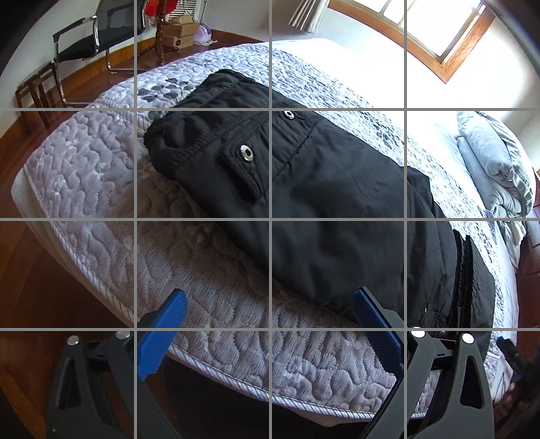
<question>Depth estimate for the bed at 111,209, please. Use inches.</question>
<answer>5.8</answer>
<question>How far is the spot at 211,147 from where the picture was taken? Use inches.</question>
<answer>4.7</answer>
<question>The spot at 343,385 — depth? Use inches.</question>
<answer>5.8</answer>
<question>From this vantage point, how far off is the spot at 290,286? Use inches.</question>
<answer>5.6</answer>
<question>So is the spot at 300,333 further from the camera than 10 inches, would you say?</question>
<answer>no</answer>
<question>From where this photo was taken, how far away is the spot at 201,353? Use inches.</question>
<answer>5.3</answer>
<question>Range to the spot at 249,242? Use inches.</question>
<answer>5.0</answer>
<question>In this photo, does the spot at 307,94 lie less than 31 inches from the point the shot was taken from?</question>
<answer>yes</answer>
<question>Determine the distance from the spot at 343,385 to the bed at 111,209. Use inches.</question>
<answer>10.7</answer>
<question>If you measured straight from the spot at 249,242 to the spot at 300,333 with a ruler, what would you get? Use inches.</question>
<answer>3.8</answer>
